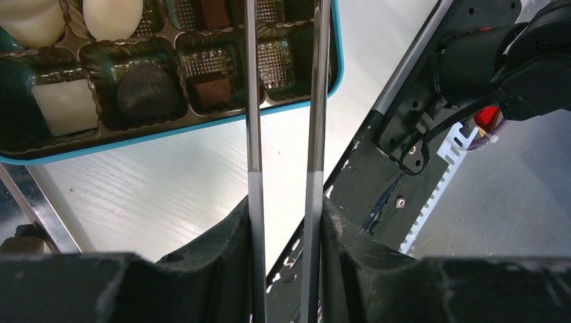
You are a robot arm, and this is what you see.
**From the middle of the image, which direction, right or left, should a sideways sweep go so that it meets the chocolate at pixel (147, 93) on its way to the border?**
Left.

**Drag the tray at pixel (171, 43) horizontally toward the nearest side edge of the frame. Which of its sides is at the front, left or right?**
Left.

